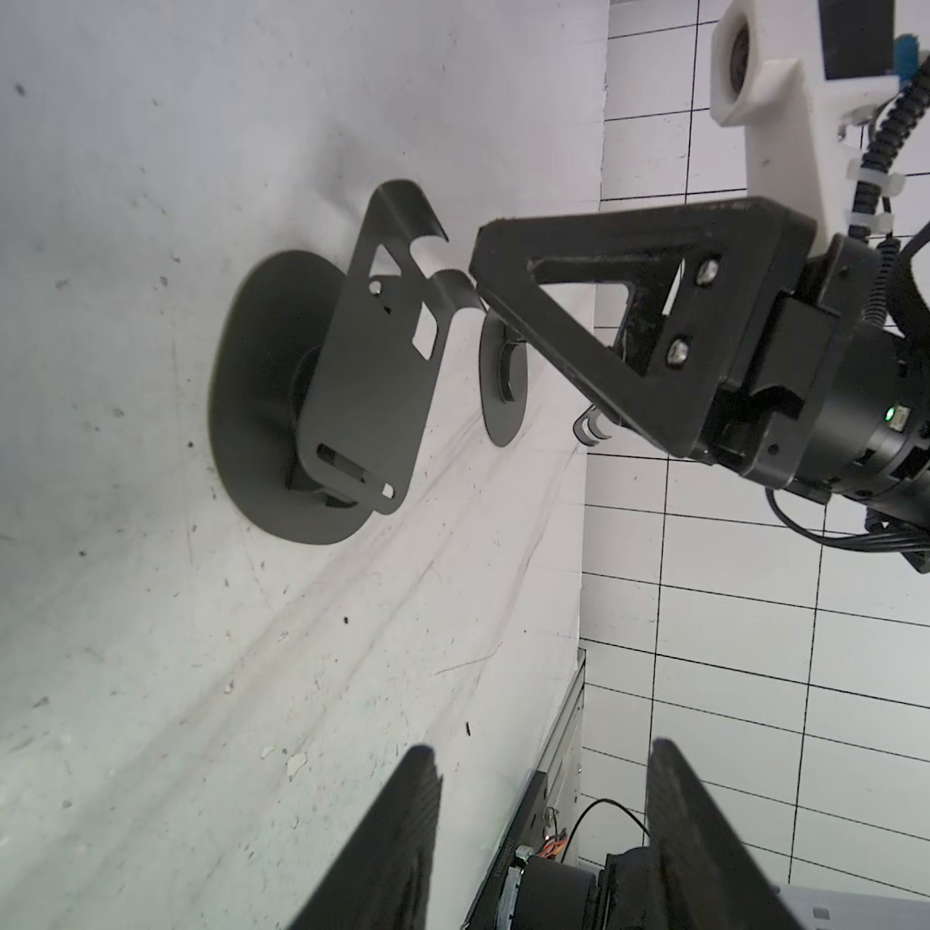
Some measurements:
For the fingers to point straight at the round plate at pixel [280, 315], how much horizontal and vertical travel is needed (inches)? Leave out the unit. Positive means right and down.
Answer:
[-2.6, -2.3]
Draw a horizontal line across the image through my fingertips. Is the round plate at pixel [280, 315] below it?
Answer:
no
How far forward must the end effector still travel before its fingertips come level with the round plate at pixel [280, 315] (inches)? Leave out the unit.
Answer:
3.3
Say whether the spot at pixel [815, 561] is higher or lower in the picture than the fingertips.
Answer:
higher
